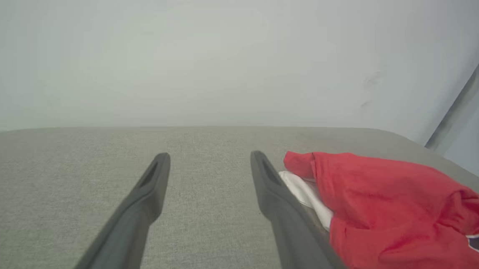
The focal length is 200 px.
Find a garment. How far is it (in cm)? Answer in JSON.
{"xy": [302, 188], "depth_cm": 27.3}
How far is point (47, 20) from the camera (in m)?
0.450
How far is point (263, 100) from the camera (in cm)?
66.8
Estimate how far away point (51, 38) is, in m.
0.470
